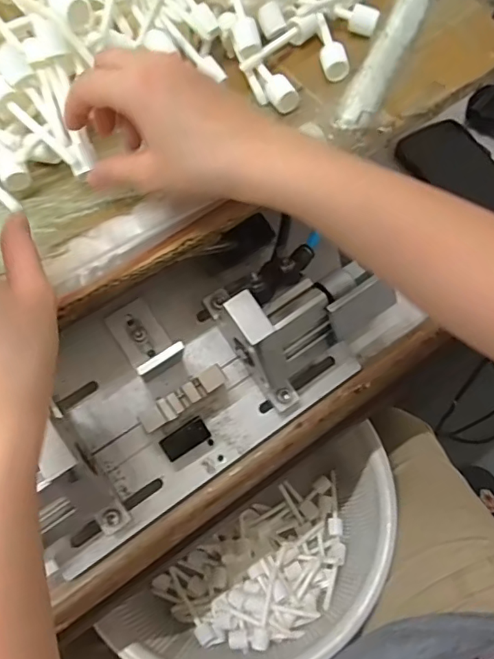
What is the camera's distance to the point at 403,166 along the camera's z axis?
558 millimetres

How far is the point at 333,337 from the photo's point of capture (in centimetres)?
38.8

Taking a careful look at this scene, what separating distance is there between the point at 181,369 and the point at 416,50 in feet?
1.00

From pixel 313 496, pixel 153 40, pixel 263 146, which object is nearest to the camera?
pixel 263 146

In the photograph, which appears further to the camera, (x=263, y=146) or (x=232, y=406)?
(x=232, y=406)

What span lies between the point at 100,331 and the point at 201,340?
80 millimetres

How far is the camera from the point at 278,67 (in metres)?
0.41

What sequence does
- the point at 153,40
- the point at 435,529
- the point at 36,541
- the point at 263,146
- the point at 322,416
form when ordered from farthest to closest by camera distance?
the point at 435,529 → the point at 322,416 → the point at 153,40 → the point at 263,146 → the point at 36,541

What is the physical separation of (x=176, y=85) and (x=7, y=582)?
0.25 metres

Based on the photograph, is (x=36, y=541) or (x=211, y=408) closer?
(x=36, y=541)

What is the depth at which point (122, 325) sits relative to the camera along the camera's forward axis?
1.321 ft

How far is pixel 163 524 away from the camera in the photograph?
38.4 centimetres

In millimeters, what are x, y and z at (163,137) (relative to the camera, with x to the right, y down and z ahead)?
(-44, -100, 268)

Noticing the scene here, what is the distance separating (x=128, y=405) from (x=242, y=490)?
0.12m

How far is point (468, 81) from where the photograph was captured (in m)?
0.38

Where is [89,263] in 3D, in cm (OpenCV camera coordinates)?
(-9.6, -4.0, 31.0)

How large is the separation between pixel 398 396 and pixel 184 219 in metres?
0.87

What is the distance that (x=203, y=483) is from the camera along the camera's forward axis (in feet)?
1.29

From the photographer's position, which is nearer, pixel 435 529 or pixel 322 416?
pixel 322 416

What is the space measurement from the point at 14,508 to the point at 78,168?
8.75 inches

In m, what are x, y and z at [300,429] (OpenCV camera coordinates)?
(0.044, 0.082, 0.416)

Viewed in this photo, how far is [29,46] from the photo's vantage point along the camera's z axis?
1.145 feet

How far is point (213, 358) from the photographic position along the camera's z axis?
41.4 centimetres
